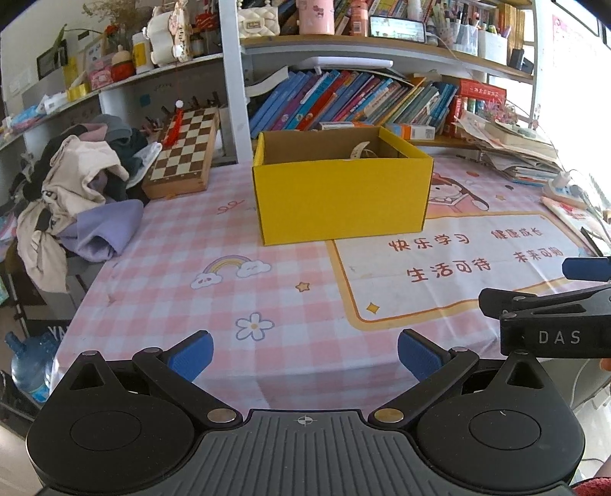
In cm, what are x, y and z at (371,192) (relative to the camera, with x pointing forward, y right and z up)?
(35.8, 8.5, 9.3)

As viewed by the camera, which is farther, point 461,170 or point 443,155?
point 443,155

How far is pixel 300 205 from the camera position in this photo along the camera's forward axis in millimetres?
361

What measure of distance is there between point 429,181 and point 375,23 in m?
0.530

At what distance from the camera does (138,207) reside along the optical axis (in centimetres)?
43.9

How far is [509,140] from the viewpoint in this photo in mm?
548

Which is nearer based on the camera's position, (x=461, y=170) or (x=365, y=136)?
(x=365, y=136)

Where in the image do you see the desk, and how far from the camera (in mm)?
[172, 290], 333 mm

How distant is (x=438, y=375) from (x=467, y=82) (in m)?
0.990

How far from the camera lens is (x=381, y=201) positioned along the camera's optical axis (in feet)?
1.210

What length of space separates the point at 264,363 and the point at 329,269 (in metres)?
0.147

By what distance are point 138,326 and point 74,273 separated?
355mm

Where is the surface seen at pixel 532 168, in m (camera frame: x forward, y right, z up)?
(0.557, 0.609, 0.255)

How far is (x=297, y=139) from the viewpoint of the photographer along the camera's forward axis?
50.0 cm

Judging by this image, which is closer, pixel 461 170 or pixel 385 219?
pixel 385 219

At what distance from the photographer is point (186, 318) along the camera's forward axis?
29.6 cm

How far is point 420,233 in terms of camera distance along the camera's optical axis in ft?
1.342

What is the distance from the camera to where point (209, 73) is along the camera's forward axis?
0.762 meters
